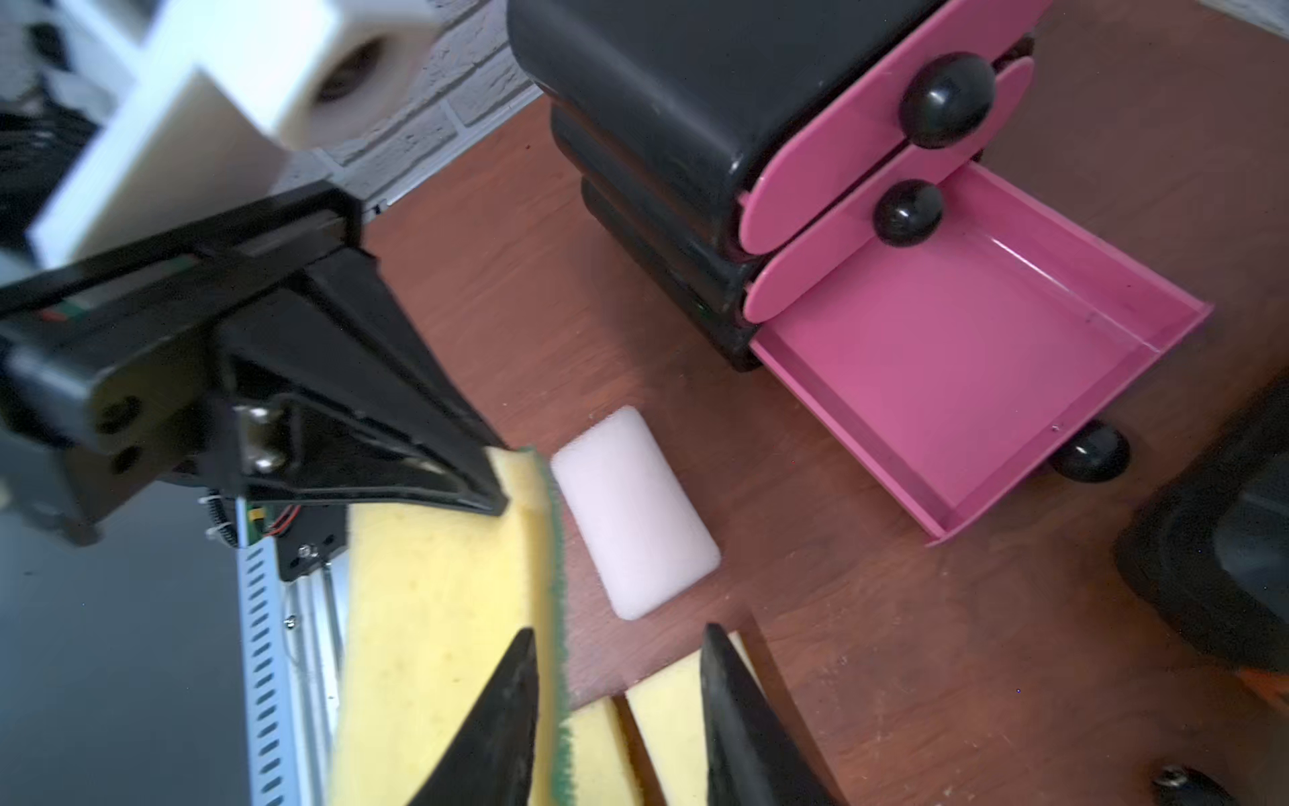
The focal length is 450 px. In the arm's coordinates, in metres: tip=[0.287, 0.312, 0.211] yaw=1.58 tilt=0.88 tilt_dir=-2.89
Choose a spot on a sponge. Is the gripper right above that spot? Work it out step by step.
Sponge: at (441, 612)
Where the gripper would land: (715, 613)
Error right in the picture ≈ -0.062 m
Error up in the picture ≈ 0.006 m
Picture right, in the arm's axes = (cos(yaw), sin(yaw)) = (cos(1.58), sin(1.58)) = (-0.009, 1.000)
Picture up, in the arm's axes = (-sin(yaw), cos(yaw)) = (-1.000, -0.009)
Move = error right × picture right + error up × picture up = -0.062 × (-0.009, 1.000) + 0.006 × (-1.000, -0.009) = (-0.005, -0.062) m
Goal = tip + move = (0.287, 0.312) + (-0.005, -0.062) = (0.282, 0.250) m
Length of the move = √((-0.005)² + (-0.062)²) = 0.062 m
Lined up (within 0.02 m)? 0.062 ≥ 0.02, so no
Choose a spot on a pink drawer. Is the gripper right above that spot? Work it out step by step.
Pink drawer: at (978, 350)
Where the gripper would land: (715, 613)
Error right in the picture ≈ 0.169 m
Error up in the picture ≈ 0.139 m
Picture right, in the arm's axes = (cos(yaw), sin(yaw)) = (cos(1.58), sin(1.58)) = (-0.009, 1.000)
Picture up, in the arm's axes = (-sin(yaw), cos(yaw)) = (-1.000, -0.009)
Move = error right × picture right + error up × picture up = 0.169 × (-0.009, 1.000) + 0.139 × (-1.000, -0.009) = (-0.141, 0.168) m
Goal = tip + move = (0.287, 0.312) + (-0.141, 0.168) = (0.146, 0.480) m
Length of the move = √((-0.141)² + 0.168²) = 0.219 m
Lined up (within 0.02 m)? 0.219 ≥ 0.02, so no
